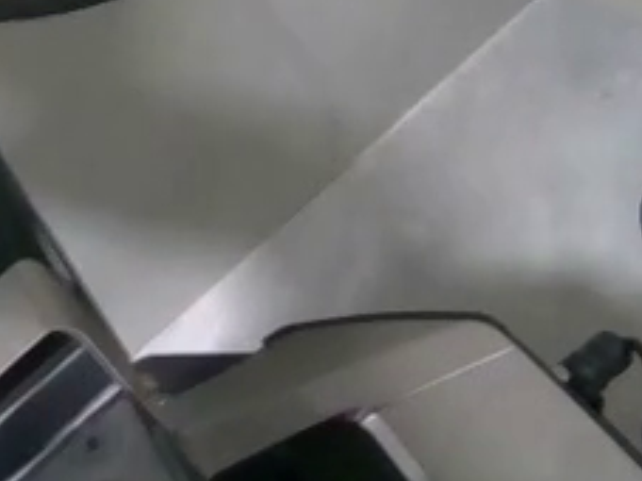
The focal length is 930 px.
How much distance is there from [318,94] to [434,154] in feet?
0.465

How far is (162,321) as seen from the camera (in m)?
0.959

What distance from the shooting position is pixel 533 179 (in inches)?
34.56

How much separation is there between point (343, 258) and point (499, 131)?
196 mm

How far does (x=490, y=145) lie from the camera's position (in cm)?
90.8

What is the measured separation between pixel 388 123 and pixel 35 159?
35.4cm

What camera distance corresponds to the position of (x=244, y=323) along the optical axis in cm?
98.4

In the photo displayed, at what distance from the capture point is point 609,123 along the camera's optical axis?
0.866m

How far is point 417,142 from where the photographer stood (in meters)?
0.943

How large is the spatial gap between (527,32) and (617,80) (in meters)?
0.103

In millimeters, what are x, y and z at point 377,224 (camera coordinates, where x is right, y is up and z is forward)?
(54, 16, 938)

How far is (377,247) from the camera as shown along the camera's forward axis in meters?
0.929

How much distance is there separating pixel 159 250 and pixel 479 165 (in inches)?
12.54

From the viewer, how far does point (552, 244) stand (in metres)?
0.847

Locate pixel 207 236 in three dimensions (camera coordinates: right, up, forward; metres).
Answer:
(-0.113, 0.004, 0.906)

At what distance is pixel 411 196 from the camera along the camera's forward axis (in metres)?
0.929

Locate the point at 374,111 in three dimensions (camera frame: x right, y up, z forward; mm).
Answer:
(50, 125, 909)
